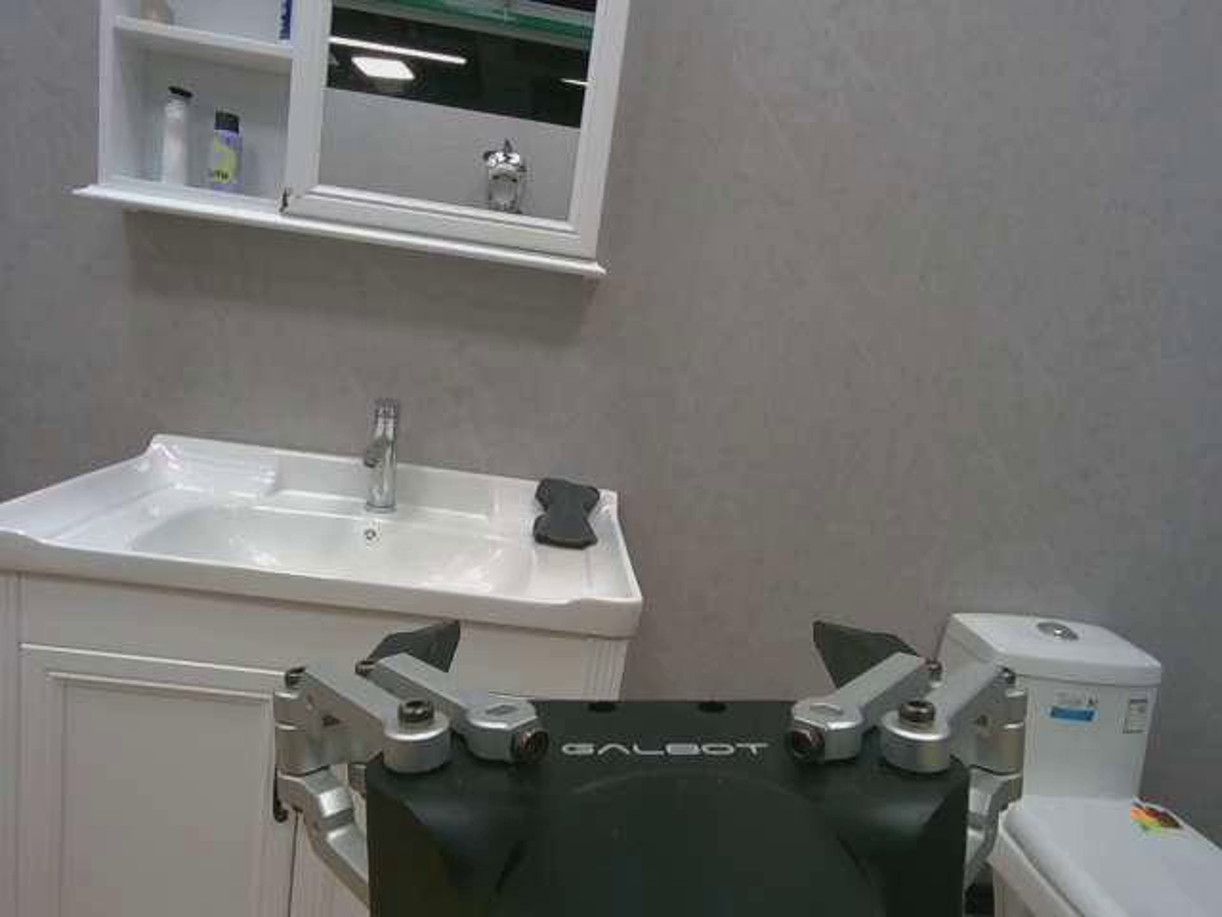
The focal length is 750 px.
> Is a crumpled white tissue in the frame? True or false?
false
> How far is the white washbasin near column 115, row 501 from me, looking through this camera (centimetres)? Reply in plain English.
The camera is separated from the white washbasin near column 115, row 501 by 108.3 centimeters.
> Test: the dark towel width greater than 10 centimeters? True or false?
false
